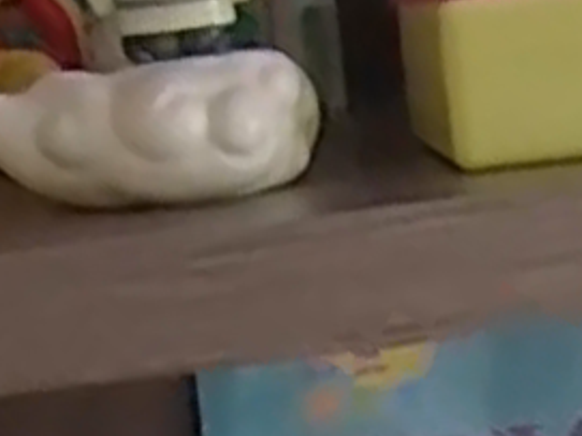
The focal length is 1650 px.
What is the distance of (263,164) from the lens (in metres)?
0.236

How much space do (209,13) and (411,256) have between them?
2.07 inches

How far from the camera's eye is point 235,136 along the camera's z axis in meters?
0.232

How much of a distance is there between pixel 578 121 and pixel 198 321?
0.066 meters

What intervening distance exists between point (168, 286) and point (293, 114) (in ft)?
0.142

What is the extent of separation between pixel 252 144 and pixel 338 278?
0.090ft

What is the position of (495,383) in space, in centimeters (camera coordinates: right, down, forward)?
(6.1, 4.9, 50.3)

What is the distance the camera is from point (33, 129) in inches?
9.39

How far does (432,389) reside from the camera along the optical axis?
0.498m

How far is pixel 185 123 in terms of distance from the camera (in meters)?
0.232

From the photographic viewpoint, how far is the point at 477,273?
21.9 centimetres

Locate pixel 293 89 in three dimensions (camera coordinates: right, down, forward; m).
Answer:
(0.000, -0.019, 0.242)

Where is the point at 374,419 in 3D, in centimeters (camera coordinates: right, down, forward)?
(2.5, 6.0, 49.8)

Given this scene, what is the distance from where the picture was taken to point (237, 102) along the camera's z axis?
0.772 ft

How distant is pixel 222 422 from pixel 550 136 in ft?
0.886

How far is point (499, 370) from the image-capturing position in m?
0.502

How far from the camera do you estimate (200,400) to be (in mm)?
489
